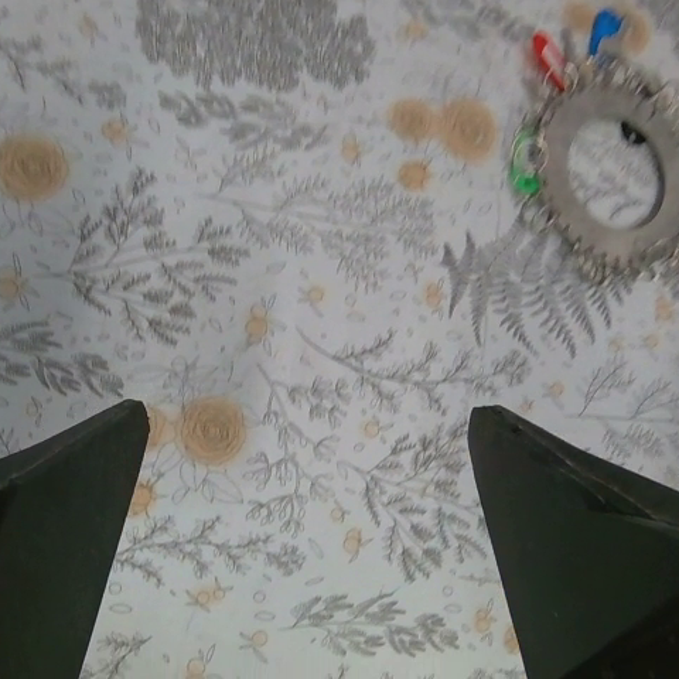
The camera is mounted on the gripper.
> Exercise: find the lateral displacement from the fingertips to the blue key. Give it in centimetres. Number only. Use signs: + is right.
+22
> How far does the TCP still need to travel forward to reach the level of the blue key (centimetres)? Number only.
37
